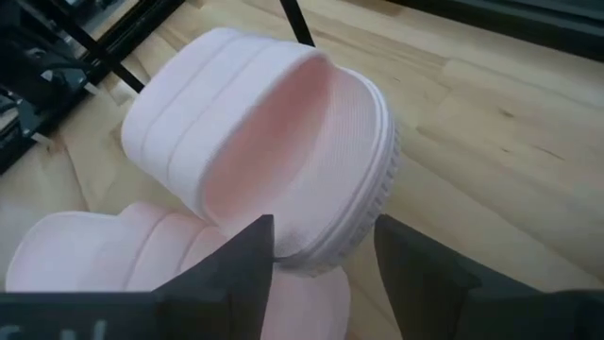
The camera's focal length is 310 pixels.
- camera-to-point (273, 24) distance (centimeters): 38
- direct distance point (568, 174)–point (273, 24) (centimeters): 33
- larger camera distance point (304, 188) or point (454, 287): point (304, 188)
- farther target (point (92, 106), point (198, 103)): point (92, 106)
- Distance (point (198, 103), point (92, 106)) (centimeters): 44
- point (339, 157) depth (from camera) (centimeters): 12
